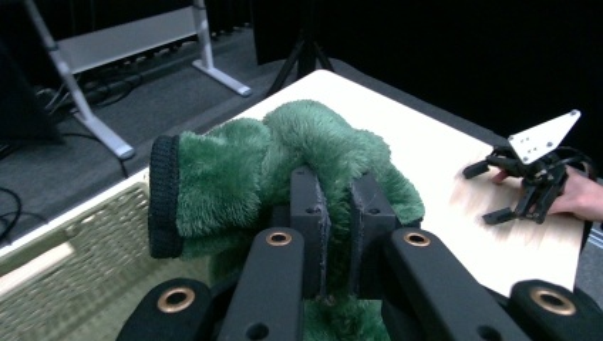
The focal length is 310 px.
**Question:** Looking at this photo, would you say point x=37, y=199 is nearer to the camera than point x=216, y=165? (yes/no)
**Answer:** no

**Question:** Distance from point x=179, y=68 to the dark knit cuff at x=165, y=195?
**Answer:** approx. 2.12 meters

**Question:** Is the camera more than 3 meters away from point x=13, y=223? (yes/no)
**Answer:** no

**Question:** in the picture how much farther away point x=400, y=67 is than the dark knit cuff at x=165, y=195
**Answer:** approx. 1.29 meters

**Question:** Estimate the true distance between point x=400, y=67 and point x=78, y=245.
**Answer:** approx. 1.39 meters

